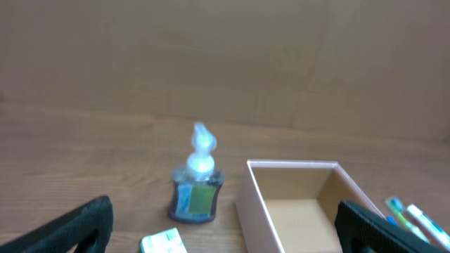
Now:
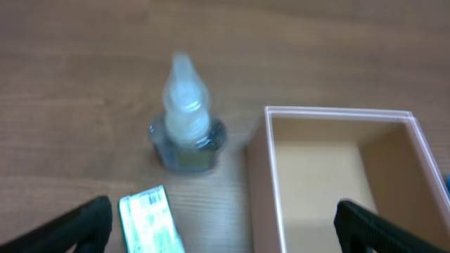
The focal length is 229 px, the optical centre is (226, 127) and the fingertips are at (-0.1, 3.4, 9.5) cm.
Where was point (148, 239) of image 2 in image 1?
out of view
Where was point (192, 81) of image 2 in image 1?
[207, 133]
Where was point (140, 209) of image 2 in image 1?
[160, 244]
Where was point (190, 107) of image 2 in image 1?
[207, 146]
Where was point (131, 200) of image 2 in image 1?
[152, 238]
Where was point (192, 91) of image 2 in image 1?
[207, 138]
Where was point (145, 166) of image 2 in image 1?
[157, 220]
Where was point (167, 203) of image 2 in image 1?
[181, 240]
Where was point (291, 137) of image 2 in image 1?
[268, 190]
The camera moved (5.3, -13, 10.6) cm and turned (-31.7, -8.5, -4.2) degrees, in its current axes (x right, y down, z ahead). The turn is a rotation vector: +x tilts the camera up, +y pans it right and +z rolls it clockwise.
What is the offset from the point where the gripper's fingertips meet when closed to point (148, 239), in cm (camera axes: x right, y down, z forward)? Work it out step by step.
Match in image 1: out of view, so can't triangulate
Estimated depth ~ 24.8 cm
Right of the camera = (x - centre x) * depth / focal length = (148 - 226) * 24.8 / 229 = -8.4 cm
Down from the camera = (y - centre y) * depth / focal length = (239 - 127) * 24.8 / 229 = 12.1 cm
Offset = (right, down, depth) - fingertips = (-8.4, 12.1, 24.8) - (-0.1, 3.4, 9.5) = (-8.3, 8.7, 15.3) cm
Between the fingers? no
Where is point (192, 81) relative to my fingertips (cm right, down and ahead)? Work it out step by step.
Match in image 1: (207, 133)
Lens distortion: small
Without the rotation = (207, 133) rotated by (31.7, 8.5, 4.2) degrees = (246, -7)
Shift in y = -7 - 81 = -88 px
Pixels from centre = -7 - 127 = -134 px
Depth = (focal length * move down - pixels from centre * move ahead) / shift = (229 * (-13) - (-134) * 10.6) / (-88) = (-2977 - (-1420.4)) / (-88) = -1556.6 / (-88) = 17.7 cm
Right of the camera = (x - centre x) * depth / focal length = (192 - 226) * 17.7 / 229 = -2.6 cm
Down from the camera = (y - centre y) * depth / focal length = (81 - 127) * 17.7 / 229 = -3.6 cm
Offset = (right, down, depth) - fingertips = (-2.6, -3.6, 17.7) - (-0.1, 3.4, 9.5) = (-2.5, -7.0, 8.2) cm
Between the fingers? no
